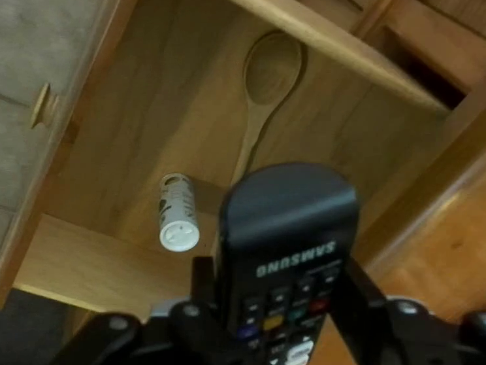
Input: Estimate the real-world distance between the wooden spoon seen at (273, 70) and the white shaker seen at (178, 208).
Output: Roughly 169 mm in a straight line.
